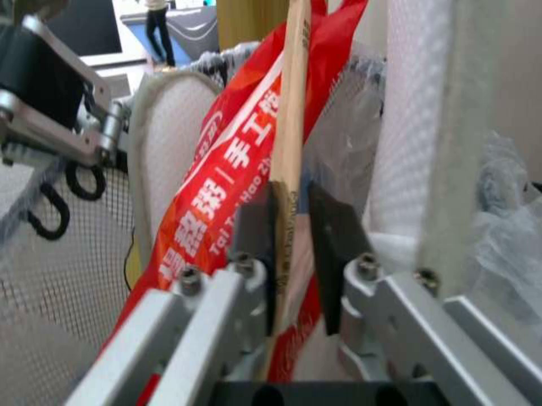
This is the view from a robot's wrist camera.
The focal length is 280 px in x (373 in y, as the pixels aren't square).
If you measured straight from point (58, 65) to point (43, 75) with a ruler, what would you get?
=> 1.2 cm
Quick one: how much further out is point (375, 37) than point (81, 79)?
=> 88.3 cm
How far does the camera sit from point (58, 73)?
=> 16.7 cm
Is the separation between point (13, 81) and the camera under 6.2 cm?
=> No
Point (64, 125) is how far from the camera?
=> 17.6 cm
